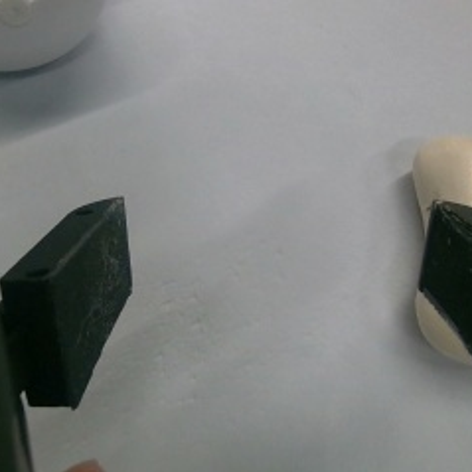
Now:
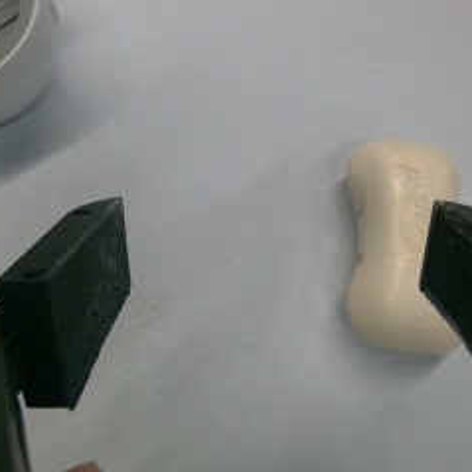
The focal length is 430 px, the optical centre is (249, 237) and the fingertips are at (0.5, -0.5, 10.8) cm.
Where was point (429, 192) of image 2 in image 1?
out of view
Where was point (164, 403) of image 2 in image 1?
[200, 408]
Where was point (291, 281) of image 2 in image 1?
[348, 278]
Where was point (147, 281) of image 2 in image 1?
[186, 263]
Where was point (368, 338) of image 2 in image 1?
[442, 347]
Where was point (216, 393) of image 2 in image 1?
[261, 401]
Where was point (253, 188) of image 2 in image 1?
[308, 175]
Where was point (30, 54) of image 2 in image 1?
out of view
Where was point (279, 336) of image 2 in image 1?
[334, 339]
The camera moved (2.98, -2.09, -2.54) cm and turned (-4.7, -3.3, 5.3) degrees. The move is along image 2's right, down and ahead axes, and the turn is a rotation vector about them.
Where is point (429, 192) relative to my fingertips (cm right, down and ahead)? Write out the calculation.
Match in image 1: out of view, so can't triangulate
Estimated depth ~ 17.6 cm
Right of the camera = (x - centre x) * depth / focal length = (429 - 249) * 17.6 / 430 = 7.4 cm
Down from the camera = (y - centre y) * depth / focal length = (192 - 237) * 17.6 / 430 = -1.8 cm
Offset = (right, down, depth) - fingertips = (7.4, -1.8, 17.6) - (0.5, -0.5, 10.8) = (6.9, -1.3, 6.8) cm
If I closed now, would that point be between the fingertips? no
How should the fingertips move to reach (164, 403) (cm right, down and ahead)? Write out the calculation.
Match in image 1: (200, 408)
Lens distortion: small
Corrected for the turn = (200, 408) rotated by (4.7, 3.3, -5.3) degrees = (240, 370)
Parallax in x = 240 - 164 = 76 px
Pixels from centre = 240 - 249 = -9 px
Depth = (focal length * move right - pixels from centre * move ahead) / parallax = (430 * 2.98 - (-9) * (-2.54)) / 76 = (1281.4 - 22.86) / 76 = 1258.54 / 76 = 16.6 cm
Right of the camera = (x - centre x) * depth / focal length = (164 - 249) * 16.6 / 430 = -3.3 cm
Down from the camera = (y - centre y) * depth / focal length = (403 - 237) * 16.6 / 430 = 6.4 cm
Offset = (right, down, depth) - fingertips = (-3.3, 6.4, 16.6) - (0.5, -0.5, 10.8) = (-3.8, 6.9, 5.8) cm
If I closed now, would that point be between the fingertips? no
